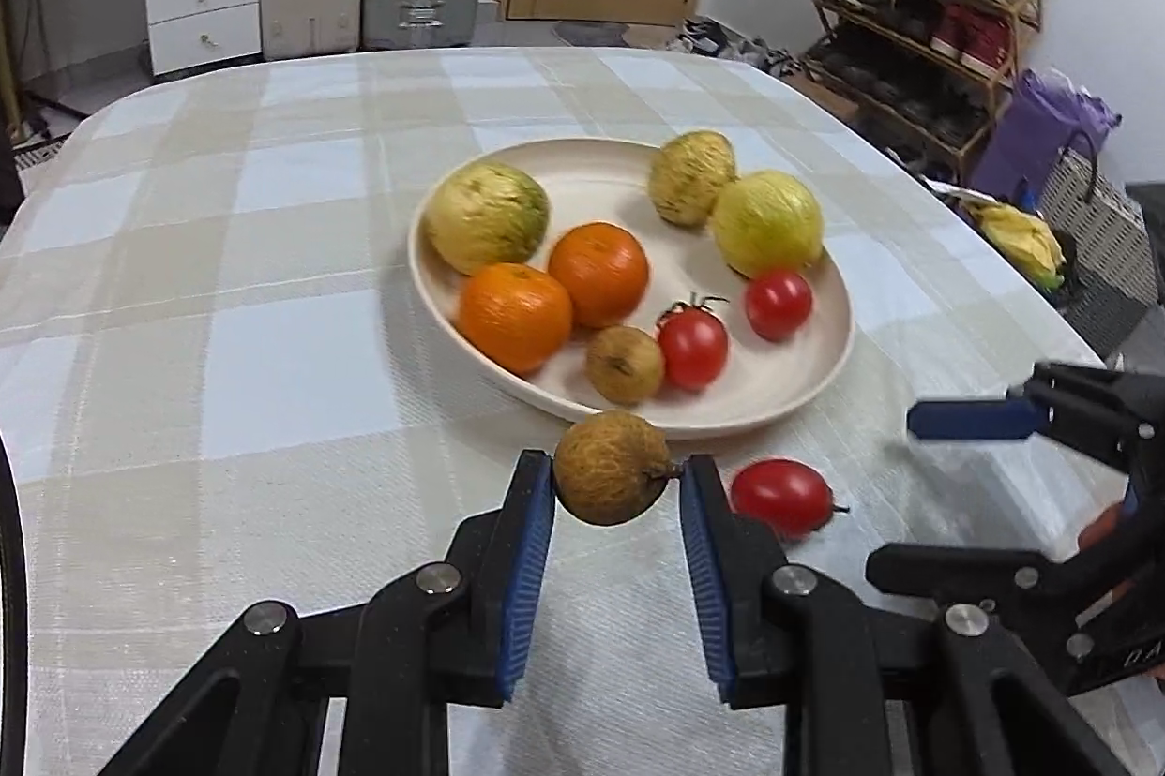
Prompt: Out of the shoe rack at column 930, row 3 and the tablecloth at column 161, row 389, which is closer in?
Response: tablecloth

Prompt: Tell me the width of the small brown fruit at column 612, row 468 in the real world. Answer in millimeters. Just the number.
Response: 25

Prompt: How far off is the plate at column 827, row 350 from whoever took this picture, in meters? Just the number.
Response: 0.234

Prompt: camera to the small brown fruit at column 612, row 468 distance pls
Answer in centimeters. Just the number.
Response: 11.0

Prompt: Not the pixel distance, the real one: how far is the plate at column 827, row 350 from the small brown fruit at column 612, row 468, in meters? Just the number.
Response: 0.155

